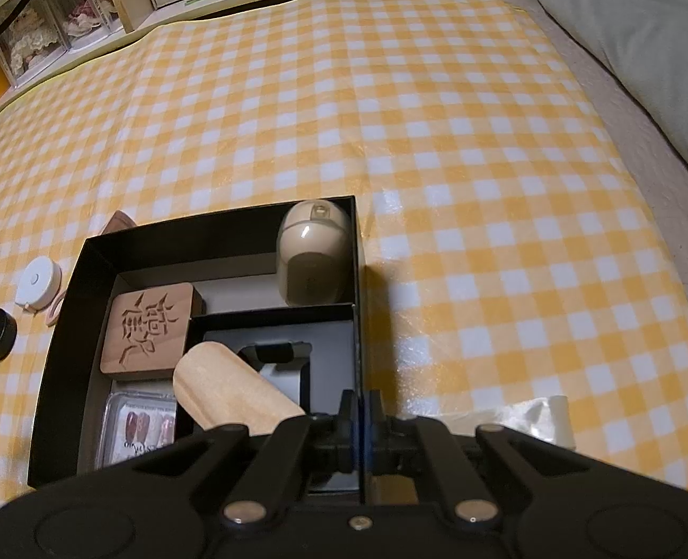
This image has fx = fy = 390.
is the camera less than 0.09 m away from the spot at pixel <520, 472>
Yes.

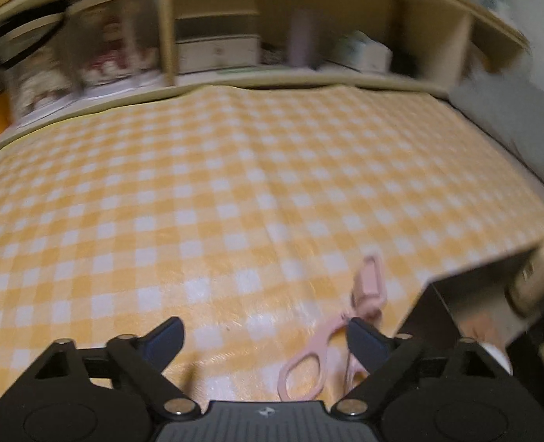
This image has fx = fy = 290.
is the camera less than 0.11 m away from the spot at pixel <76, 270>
No.

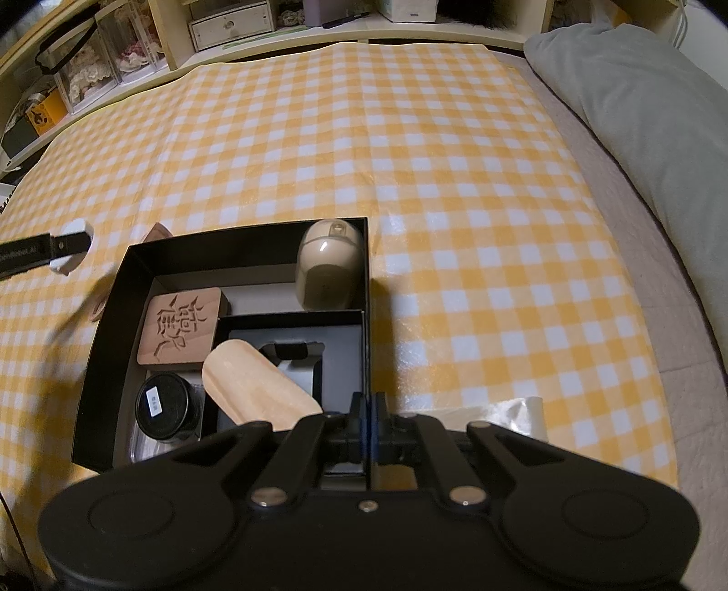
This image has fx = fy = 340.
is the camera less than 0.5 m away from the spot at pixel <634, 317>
Yes.

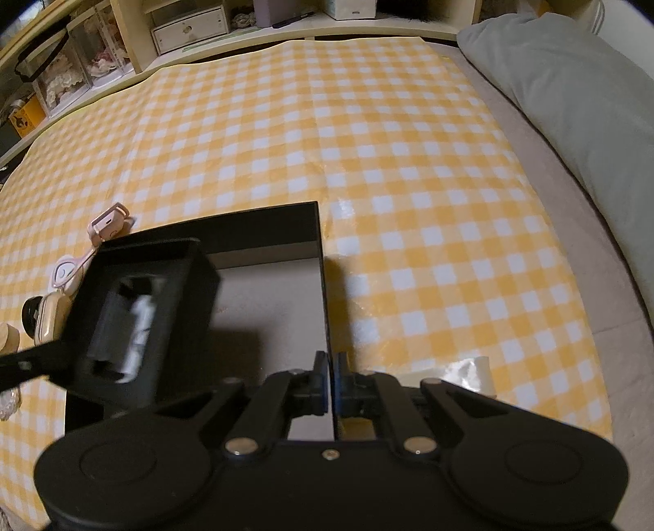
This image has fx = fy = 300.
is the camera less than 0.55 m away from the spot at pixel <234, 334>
Yes.

